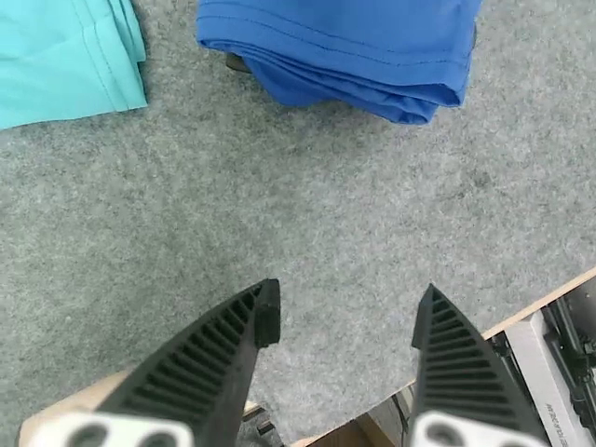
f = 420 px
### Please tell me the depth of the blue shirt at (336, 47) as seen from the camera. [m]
0.216 m

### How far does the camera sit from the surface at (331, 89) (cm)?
22.9 cm

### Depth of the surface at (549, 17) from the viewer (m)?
0.310 m

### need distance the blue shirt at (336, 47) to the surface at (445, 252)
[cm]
15.9 cm

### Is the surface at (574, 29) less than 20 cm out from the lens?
no

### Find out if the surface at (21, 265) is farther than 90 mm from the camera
yes

